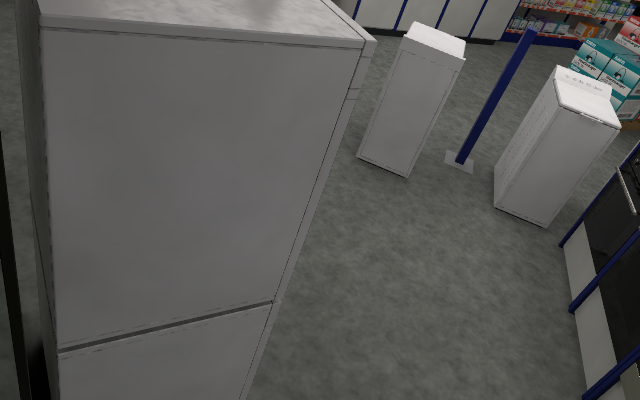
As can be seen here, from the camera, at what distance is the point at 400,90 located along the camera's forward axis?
127.74 inches

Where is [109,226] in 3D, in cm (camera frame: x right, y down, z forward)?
(-40.6, 5.1, 97.3)

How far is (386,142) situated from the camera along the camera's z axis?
3.469 meters

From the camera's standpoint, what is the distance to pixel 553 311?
115.56 inches

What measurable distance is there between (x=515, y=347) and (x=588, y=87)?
194.1cm

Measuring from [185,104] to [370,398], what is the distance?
5.542 ft

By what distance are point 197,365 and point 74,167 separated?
2.687ft

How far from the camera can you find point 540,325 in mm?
2810

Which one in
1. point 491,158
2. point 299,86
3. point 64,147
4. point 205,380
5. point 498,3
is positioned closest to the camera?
point 64,147

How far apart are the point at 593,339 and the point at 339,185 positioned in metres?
1.678

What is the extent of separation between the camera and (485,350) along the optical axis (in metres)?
2.549

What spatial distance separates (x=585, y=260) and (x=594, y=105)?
100.1cm

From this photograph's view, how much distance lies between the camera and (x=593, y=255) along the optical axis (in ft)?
9.729

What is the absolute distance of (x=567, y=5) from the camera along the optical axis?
7408 millimetres

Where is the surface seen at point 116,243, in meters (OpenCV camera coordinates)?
(-0.407, 0.087, 1.010)

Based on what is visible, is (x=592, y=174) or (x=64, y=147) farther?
(x=592, y=174)

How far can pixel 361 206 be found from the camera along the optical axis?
3193 mm

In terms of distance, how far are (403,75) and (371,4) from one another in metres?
2.649

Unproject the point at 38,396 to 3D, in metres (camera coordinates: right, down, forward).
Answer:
(-0.992, 0.693, 1.778)

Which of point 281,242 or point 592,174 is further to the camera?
point 592,174

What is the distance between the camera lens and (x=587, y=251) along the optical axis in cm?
309.6

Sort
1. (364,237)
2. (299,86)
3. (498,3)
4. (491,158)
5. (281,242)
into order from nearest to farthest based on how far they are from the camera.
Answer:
(299,86) → (281,242) → (364,237) → (491,158) → (498,3)
